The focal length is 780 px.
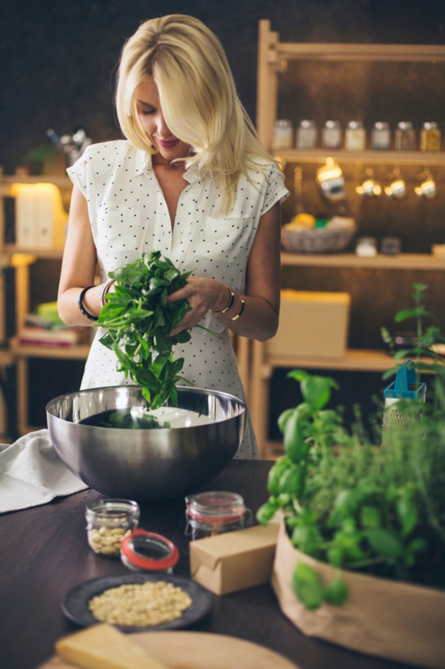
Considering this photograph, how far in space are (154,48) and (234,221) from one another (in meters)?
0.42

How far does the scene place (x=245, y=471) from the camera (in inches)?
57.2

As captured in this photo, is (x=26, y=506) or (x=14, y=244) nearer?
(x=26, y=506)

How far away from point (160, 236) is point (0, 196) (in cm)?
232

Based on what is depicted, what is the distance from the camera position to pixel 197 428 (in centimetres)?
118

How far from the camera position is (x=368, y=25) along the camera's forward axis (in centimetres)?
375

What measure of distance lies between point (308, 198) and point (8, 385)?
189 centimetres

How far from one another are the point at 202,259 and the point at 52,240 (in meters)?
2.22

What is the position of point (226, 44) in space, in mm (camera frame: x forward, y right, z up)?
(3852, 21, 1429)

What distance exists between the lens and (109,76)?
4.05 m

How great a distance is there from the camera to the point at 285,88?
151 inches

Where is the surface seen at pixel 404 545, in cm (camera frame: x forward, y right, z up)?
(85, 20, -23)

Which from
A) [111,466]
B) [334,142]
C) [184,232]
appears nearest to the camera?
[111,466]

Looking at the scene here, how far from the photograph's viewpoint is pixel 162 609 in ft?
2.93

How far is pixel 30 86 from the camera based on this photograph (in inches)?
159

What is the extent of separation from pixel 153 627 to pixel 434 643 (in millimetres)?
302

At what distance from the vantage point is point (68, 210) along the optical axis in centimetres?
416

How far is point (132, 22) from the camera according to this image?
392 cm

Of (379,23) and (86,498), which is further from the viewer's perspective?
(379,23)

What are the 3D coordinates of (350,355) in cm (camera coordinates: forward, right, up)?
(376, 61, -10)

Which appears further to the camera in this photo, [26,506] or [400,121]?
[400,121]

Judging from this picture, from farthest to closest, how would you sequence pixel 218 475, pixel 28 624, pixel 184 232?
pixel 184 232 > pixel 218 475 > pixel 28 624

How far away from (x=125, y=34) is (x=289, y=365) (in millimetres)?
1854
